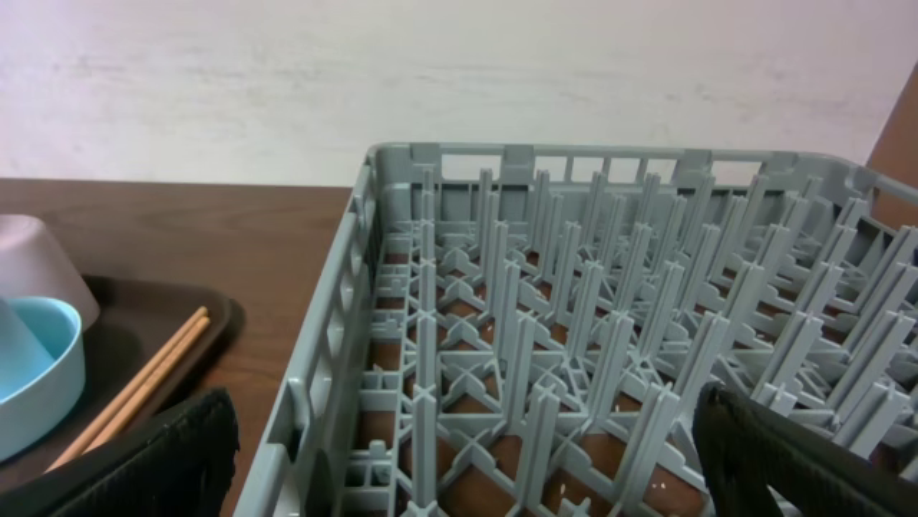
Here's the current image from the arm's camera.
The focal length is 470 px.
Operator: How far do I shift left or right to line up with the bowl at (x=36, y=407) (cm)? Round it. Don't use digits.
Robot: Left by twenty-three centimetres.
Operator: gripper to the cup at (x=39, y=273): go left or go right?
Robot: Left.
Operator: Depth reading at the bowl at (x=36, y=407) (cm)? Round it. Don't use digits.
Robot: Twenty-six centimetres.
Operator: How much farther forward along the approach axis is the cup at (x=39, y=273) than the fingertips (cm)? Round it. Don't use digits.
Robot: Twenty-one centimetres.
